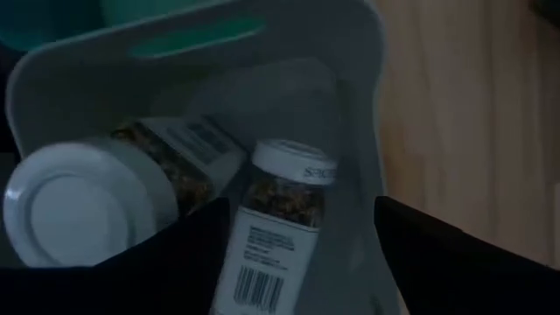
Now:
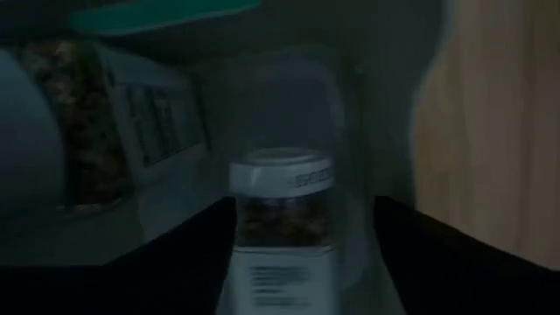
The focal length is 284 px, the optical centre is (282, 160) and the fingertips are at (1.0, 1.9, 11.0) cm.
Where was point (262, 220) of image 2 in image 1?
[269, 193]
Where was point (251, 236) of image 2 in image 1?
[257, 204]
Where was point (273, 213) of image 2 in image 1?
[278, 190]
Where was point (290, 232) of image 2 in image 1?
[288, 209]
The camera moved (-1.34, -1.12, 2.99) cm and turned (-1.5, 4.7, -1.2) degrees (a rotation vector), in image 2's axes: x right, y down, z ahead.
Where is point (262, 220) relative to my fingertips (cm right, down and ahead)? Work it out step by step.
Same point in image 1: (269, 193)
Lens distortion: small
Without the rotation = (269, 193) rotated by (1.5, -4.7, 1.2) degrees = (245, 185)
Parallax in y = 185 - 220 = -35 px
Pixels from centre = 185 - 160 = 25 px
Depth = (focal length × move down - pixels from centre × move ahead) / parallax = (284 × (-1.12) - 25 × 2.99) / (-35) = (-318.08 - 74.75) / (-35) = -392.83 / (-35) = 11.2 cm
Right of the camera = (x - centre x) × depth / focal length = (262 - 282) × 11.2 / 284 = -0.8 cm
Down from the camera = (y - centre y) × depth / focal length = (220 - 160) × 11.2 / 284 = 2.4 cm
Offset = (right, down, depth) - fingertips = (-0.8, 2.4, 11.2) - (1.0, 1.9, 11.0) = (-1.8, 0.5, 0.2) cm
Would the fingertips close on that exact spot? yes
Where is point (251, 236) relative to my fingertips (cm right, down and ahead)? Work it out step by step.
Same point in image 1: (257, 204)
Lens distortion: small
Without the rotation = (257, 204) rotated by (1.5, -4.7, 1.2) degrees = (233, 196)
Parallax in y = 196 - 236 = -40 px
Pixels from centre = 196 - 160 = 36 px
Depth = (focal length × move down - pixels from centre × move ahead) / parallax = (284 × (-1.12) - 36 × 2.99) / (-40) = (-318.08 - 107.64) / (-40) = -425.72 / (-40) = 10.6 cm
Right of the camera = (x - centre x) × depth / focal length = (251 - 282) × 10.6 / 284 = -1.2 cm
Down from the camera = (y - centre y) × depth / focal length = (236 - 160) × 10.6 / 284 = 2.8 cm
Offset = (right, down, depth) - fingertips = (-1.2, 2.8, 10.6) - (1.0, 1.9, 11.0) = (-2.2, 0.9, -0.4) cm
Would the fingertips close on that exact spot? maybe
